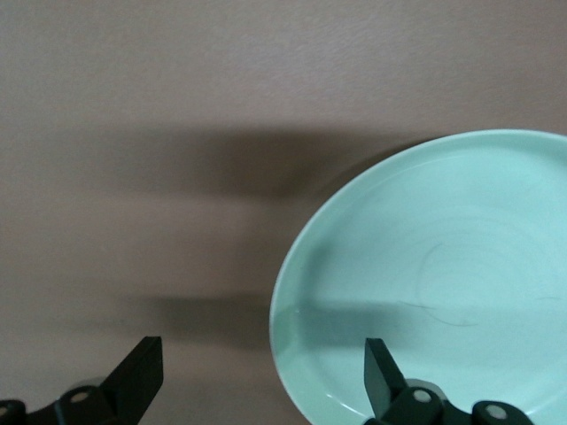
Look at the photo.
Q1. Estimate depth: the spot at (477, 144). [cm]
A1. 14.0 cm

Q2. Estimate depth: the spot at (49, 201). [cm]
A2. 16.3 cm

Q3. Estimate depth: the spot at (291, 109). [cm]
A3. 14.5 cm

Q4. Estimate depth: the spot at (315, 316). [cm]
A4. 17.4 cm

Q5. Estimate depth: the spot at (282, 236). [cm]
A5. 16.4 cm

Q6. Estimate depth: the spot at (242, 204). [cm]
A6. 15.9 cm

